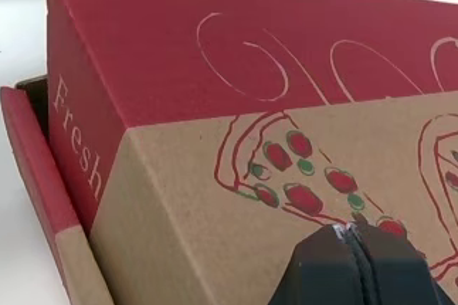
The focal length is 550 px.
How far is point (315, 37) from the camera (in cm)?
15.5
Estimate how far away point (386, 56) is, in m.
0.167
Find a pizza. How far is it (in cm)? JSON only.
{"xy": [271, 162], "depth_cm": 11.8}
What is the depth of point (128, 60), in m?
0.116
